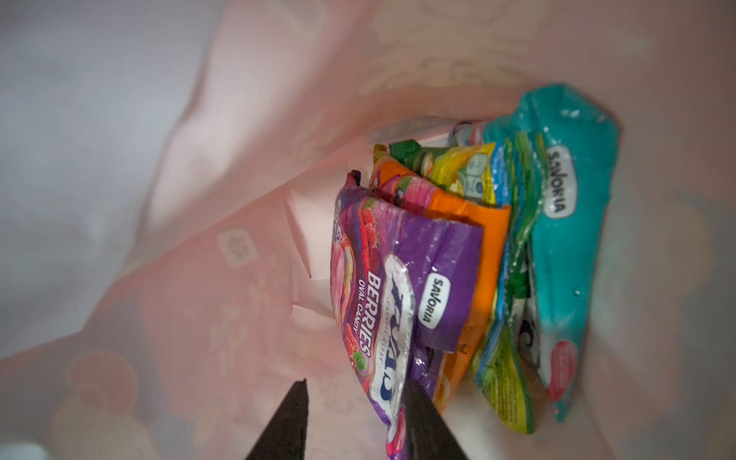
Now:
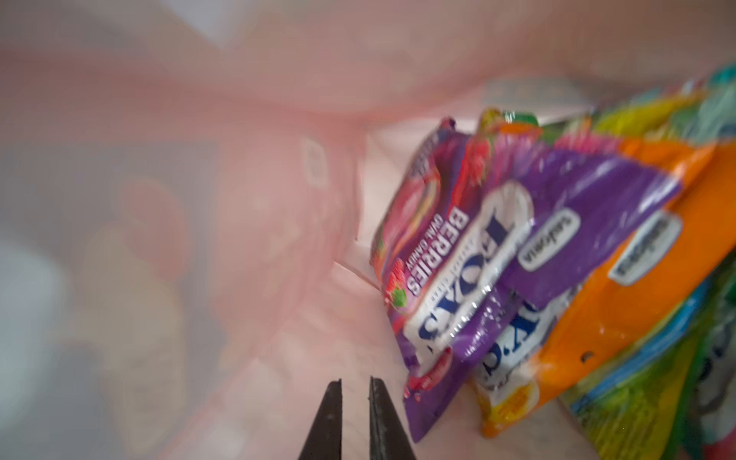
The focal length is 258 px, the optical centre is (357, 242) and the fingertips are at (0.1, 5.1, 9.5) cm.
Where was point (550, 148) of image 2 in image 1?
[406, 217]
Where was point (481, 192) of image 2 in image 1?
[380, 256]
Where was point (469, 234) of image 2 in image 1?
[385, 295]
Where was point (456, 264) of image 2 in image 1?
[385, 324]
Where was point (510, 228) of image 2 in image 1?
[402, 296]
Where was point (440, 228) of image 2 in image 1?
[366, 290]
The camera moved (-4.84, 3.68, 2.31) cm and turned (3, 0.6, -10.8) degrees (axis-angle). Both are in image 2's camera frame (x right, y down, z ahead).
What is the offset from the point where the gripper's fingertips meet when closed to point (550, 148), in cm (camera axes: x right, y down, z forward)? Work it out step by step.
Same point in image 1: (406, 217)
Lens distortion: small
Corrected for the turn = (406, 217) rotated by (-3, -0.6, 10.8) degrees = (406, 240)
Shift in x = 406 − 550 = -144 px
Pixels from centre = 406 − 357 = 49 px
Depth = (focal length × move right − pixels from centre × move ahead) / shift = (258 × (-4.84) − 49 × 2.31) / (-144) = (-1248.72 − 113.19) / (-144) = -1361.91 / (-144) = 9.5 cm
Right of the camera = (x − centre x) × depth / focal length = (550 − 357) × 9.5 / 258 = 7.1 cm
Down from the camera = (y − centre y) × depth / focal length = (148 − 242) × 9.5 / 258 = -3.5 cm
From the fingertips = (right, down, depth) − fingertips = (7.1, -3.5, 9.5) − (0.1, 5.1, 9.5) = (7.0, -8.6, 0.0) cm
Would the fingertips close on that exact spot? no
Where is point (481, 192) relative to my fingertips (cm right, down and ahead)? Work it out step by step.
Same point in image 1: (380, 256)
Lens distortion: small
Corrected for the turn = (380, 256) rotated by (-3, -0.6, 10.8) degrees = (373, 273)
Shift in x = 373 − 481 = -108 px
Pixels from centre = 373 − 357 = 16 px
Depth = (focal length × move right − pixels from centre × move ahead) / shift = (258 × (-4.84) − 16 × 2.31) / (-108) = (-1248.72 − 36.96) / (-108) = -1285.68 / (-108) = 11.9 cm
Right of the camera = (x − centre x) × depth / focal length = (481 − 357) × 11.9 / 258 = 5.7 cm
Down from the camera = (y − centre y) × depth / focal length = (192 − 242) × 11.9 / 258 = -2.3 cm
From the fingertips = (right, down, depth) − fingertips = (5.7, -2.3, 11.9) − (0.1, 5.1, 9.5) = (5.6, -7.4, 2.4) cm
Would the fingertips close on that exact spot? no
